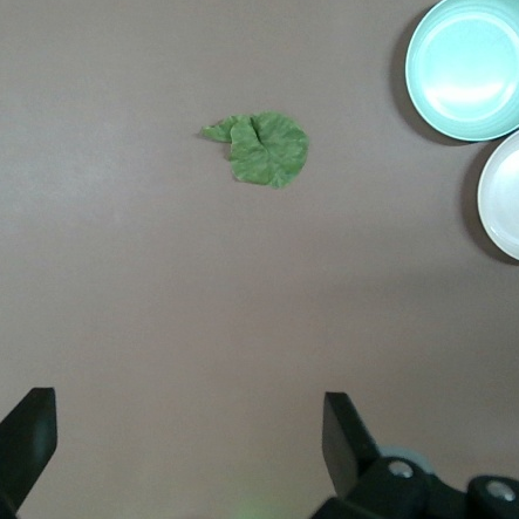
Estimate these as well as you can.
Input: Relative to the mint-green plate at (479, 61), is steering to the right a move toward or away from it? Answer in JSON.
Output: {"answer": "toward"}
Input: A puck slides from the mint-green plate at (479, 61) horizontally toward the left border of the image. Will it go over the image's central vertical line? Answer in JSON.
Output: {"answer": "yes"}
